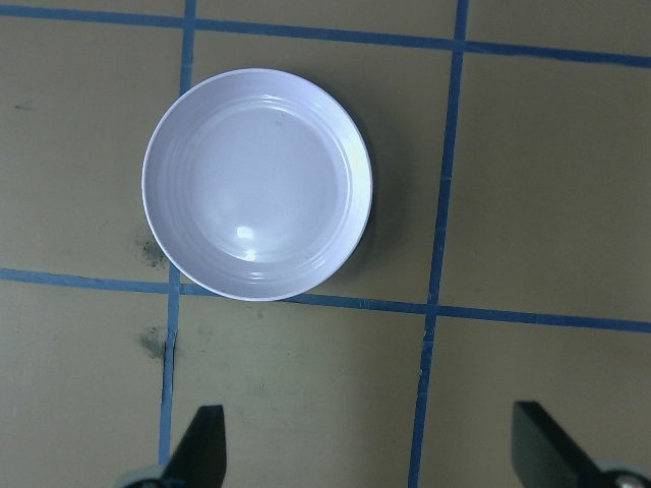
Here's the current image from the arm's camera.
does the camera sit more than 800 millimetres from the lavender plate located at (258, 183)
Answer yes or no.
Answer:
no
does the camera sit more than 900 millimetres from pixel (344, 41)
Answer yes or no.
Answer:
no
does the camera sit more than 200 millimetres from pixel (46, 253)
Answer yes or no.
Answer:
yes
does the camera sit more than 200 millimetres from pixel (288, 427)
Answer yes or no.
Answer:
yes
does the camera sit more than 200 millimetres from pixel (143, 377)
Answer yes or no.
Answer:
yes
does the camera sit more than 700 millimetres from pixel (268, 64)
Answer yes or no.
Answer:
no
